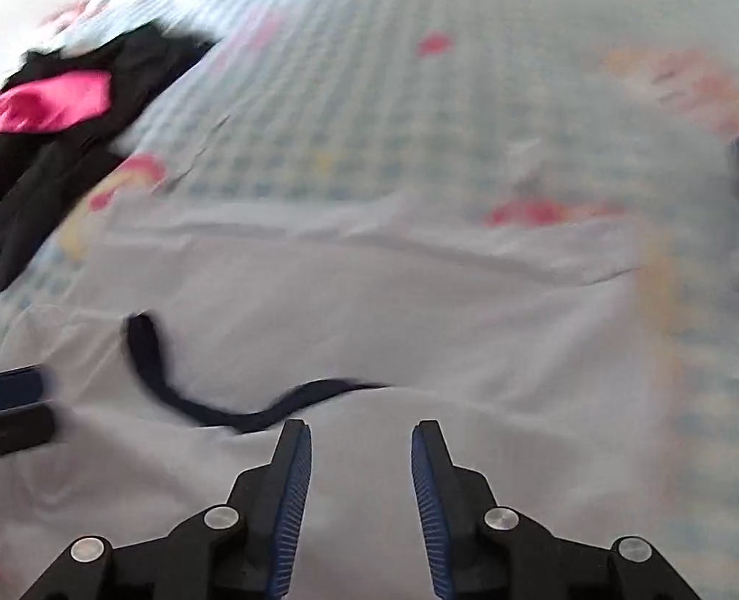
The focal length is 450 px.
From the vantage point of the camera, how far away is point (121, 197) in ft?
1.14

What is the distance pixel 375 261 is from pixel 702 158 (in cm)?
27.5

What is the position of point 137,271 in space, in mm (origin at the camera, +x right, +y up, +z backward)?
(-162, 21, -285)

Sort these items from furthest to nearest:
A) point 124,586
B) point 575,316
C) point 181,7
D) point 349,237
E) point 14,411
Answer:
1. point 181,7
2. point 349,237
3. point 575,316
4. point 14,411
5. point 124,586

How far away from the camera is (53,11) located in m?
1.63

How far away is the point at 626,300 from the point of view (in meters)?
0.21

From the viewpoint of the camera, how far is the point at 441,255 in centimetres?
24.3

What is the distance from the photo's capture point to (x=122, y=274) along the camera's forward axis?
28.8cm

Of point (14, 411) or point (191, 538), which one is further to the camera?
point (14, 411)

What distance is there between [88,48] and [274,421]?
2.934ft

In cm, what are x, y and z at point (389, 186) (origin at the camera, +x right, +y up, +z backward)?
(1.4, 7.6, -29.3)

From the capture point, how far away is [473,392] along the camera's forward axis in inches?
7.94

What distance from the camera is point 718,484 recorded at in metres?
0.15

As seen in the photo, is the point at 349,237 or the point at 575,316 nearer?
the point at 575,316

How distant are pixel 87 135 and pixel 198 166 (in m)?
0.19

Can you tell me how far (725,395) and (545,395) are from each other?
0.11m

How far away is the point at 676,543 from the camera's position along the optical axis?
14.1cm

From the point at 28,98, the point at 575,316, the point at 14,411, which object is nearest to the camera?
the point at 14,411

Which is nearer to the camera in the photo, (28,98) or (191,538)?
(191,538)

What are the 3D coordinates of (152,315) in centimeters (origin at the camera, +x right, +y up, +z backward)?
(-13.6, -0.9, -25.8)

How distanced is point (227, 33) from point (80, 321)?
0.46 metres

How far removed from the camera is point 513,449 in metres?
0.18

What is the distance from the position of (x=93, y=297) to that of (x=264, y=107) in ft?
0.75
